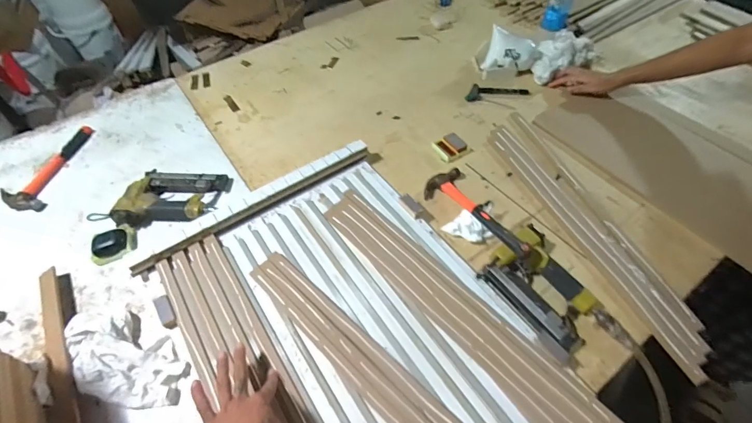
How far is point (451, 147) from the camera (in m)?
0.853
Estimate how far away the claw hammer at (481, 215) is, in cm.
72.0
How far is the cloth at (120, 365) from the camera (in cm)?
57.9
